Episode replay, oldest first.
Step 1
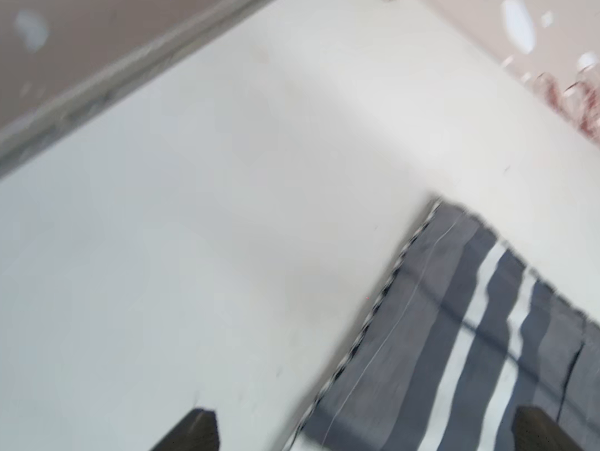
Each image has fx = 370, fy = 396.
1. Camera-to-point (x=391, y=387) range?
about 10.1 in
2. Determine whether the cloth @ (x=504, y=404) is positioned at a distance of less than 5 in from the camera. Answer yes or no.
no
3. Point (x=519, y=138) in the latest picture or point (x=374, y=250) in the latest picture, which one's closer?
point (x=374, y=250) in the latest picture
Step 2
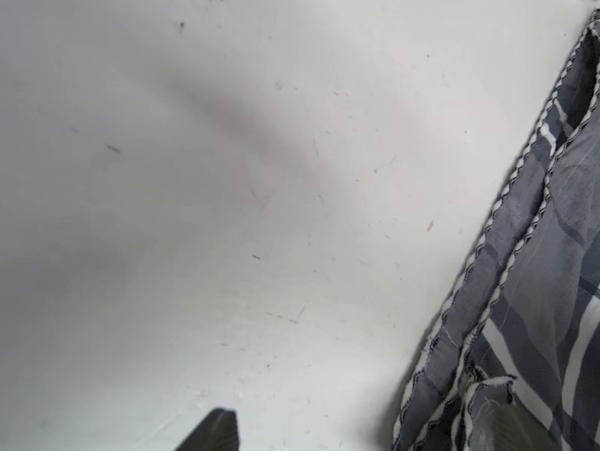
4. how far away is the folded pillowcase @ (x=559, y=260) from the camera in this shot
about 10.8 in
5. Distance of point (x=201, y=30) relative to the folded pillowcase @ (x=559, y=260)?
about 11.7 in
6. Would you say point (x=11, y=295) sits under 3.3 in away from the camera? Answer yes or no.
no
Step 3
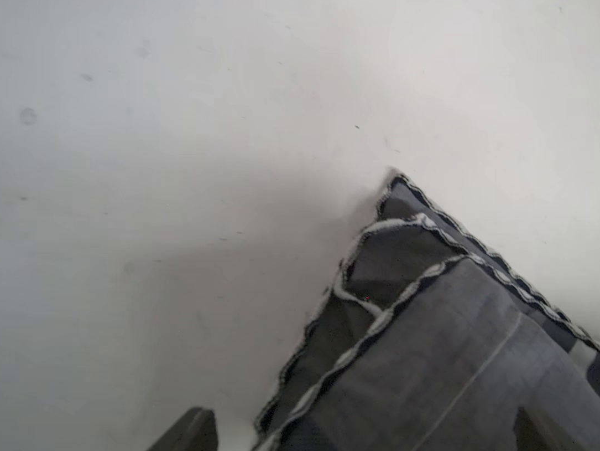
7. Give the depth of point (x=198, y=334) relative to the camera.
about 5.7 in
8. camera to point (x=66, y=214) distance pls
about 5.7 in
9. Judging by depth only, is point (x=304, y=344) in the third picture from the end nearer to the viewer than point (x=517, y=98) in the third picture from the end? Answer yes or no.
yes
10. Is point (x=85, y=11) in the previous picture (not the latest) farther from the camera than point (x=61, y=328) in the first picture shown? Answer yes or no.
no
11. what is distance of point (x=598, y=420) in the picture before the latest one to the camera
about 11.6 in
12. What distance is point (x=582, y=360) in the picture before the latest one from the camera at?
about 11.2 in
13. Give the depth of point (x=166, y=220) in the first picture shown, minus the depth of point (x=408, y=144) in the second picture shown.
2.6 in
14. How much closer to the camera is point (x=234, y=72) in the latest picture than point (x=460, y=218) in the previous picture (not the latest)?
2.4 in
